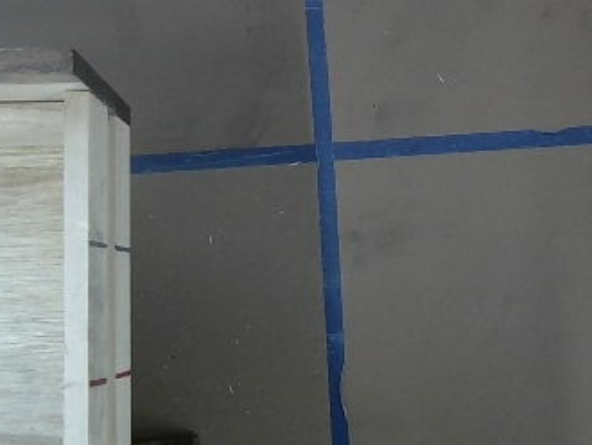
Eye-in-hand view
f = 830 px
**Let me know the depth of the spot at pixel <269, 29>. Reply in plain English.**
The spot at pixel <269, 29> lies at roughly 457 mm from the camera.

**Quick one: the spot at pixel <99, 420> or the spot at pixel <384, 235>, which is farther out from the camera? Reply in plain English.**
Of the spot at pixel <384, 235> and the spot at pixel <99, 420>, the camera is farther from the spot at pixel <384, 235>.

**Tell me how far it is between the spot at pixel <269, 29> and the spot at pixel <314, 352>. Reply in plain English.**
The vector from the spot at pixel <269, 29> to the spot at pixel <314, 352> has a length of 178 mm.

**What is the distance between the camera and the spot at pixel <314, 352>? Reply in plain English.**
From where the picture was taken, the spot at pixel <314, 352> is about 464 mm away.

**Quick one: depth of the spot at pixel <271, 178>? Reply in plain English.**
The scene depth at the spot at pixel <271, 178> is 461 mm.

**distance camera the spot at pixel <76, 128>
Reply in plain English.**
The spot at pixel <76, 128> sits 311 mm from the camera.

